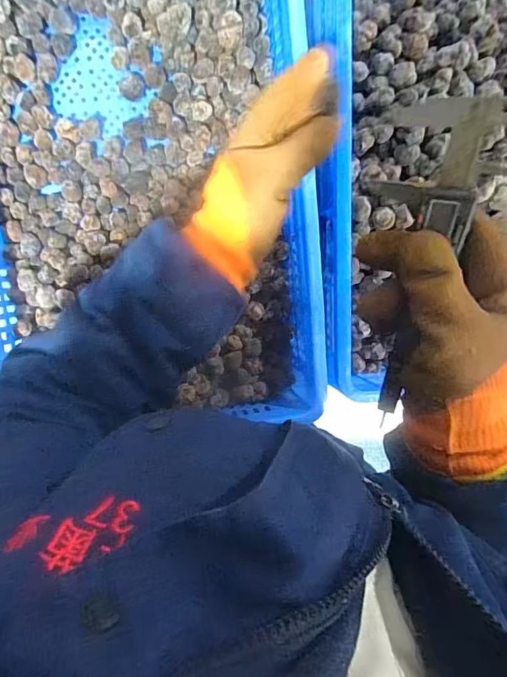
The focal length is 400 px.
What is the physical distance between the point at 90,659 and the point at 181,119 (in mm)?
537

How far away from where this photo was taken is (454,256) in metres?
0.25

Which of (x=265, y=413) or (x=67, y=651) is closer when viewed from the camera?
(x=67, y=651)

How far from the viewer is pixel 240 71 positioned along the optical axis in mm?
491

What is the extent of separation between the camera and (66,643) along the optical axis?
4.25 inches

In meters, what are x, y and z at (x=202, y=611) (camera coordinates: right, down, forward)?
(-0.017, 0.089, 0.125)

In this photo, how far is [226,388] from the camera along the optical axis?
0.55 m

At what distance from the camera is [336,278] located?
1.639 feet

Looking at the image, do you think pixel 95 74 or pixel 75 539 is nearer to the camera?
pixel 75 539

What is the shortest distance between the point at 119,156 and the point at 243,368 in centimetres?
31.6

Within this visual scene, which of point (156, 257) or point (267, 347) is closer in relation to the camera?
point (156, 257)

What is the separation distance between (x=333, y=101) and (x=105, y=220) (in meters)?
0.31

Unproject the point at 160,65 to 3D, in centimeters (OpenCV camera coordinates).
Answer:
(-11.6, -33.4, 48.8)

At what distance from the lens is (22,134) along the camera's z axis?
0.47 metres

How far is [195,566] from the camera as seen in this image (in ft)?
0.44

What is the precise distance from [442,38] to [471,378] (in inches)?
19.75

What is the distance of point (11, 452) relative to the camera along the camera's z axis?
9.32 inches

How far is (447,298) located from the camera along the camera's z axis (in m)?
0.24

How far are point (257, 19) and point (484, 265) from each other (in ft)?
1.39

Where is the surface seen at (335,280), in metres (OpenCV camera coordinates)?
(0.096, -0.070, 0.500)

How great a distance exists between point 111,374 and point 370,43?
520 millimetres

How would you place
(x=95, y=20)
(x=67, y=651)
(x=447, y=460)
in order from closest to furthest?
(x=67, y=651) → (x=447, y=460) → (x=95, y=20)

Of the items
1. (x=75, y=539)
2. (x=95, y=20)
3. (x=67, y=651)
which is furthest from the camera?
(x=95, y=20)
